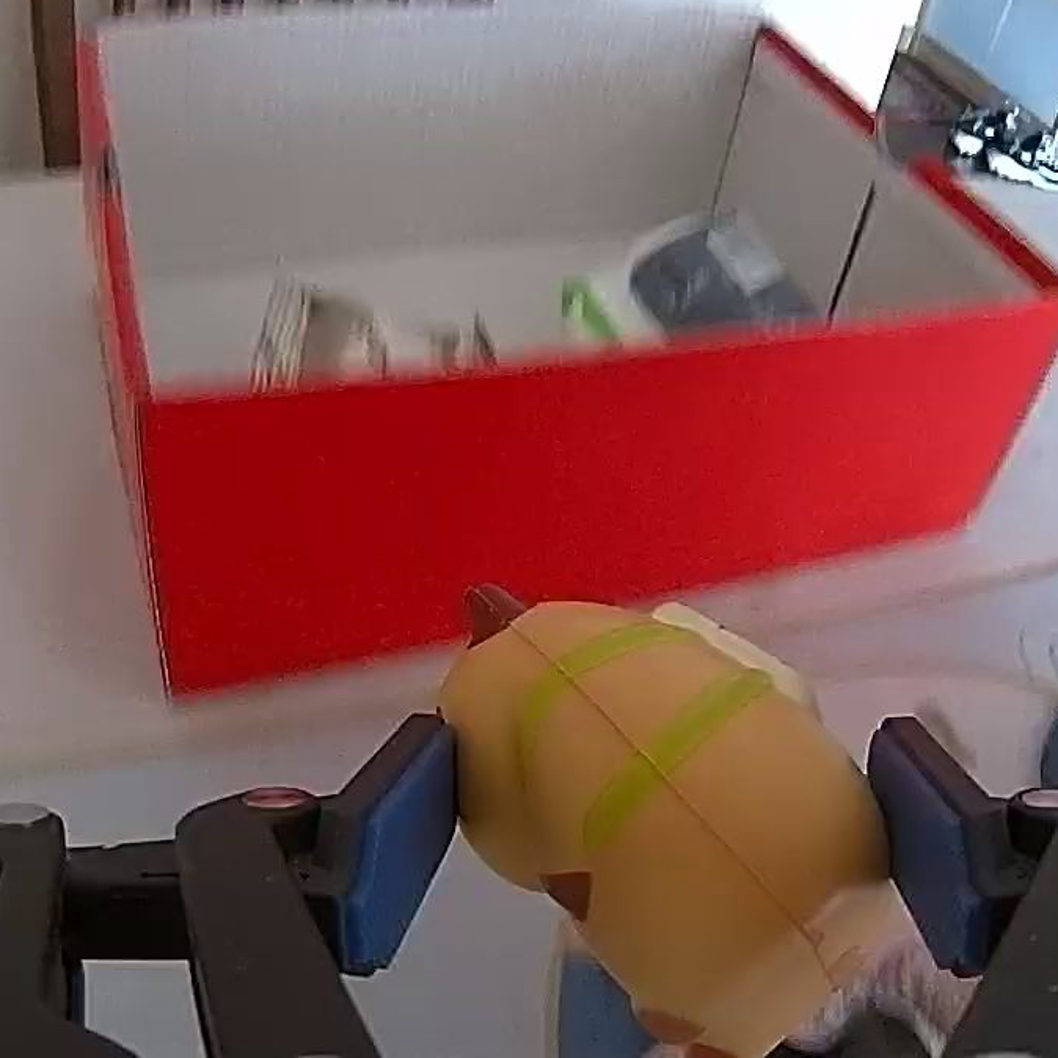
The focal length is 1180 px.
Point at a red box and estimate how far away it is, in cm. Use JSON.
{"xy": [322, 521], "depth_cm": 27.1}
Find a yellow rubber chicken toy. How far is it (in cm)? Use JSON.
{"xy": [644, 769], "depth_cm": 13.0}
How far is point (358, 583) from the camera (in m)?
0.292
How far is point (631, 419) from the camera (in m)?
0.292
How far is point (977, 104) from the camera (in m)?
2.864
